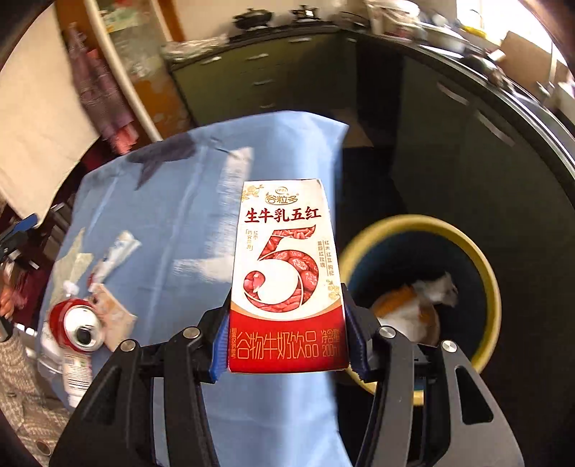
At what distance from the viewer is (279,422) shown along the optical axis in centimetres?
13.0

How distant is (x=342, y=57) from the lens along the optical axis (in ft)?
3.88

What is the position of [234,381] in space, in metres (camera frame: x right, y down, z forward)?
(-0.043, 0.122, 0.156)

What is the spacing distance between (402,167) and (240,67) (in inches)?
51.70

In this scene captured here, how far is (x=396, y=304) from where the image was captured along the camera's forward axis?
320 millimetres

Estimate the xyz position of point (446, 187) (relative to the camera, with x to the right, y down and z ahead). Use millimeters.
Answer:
(527, -162, 570)

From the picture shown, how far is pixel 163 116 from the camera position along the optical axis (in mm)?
1188

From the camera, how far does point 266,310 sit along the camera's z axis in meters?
0.09

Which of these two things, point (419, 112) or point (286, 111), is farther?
point (419, 112)

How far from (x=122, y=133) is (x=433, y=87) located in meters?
1.60

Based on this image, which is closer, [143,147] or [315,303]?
[315,303]

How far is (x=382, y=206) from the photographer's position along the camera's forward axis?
1024mm

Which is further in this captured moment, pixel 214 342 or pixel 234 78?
pixel 234 78

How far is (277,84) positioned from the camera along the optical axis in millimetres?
1399

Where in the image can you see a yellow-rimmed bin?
(494, 287)

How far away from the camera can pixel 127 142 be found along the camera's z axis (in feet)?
3.50

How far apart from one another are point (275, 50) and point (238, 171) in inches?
58.88

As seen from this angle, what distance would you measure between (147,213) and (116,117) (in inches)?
46.54
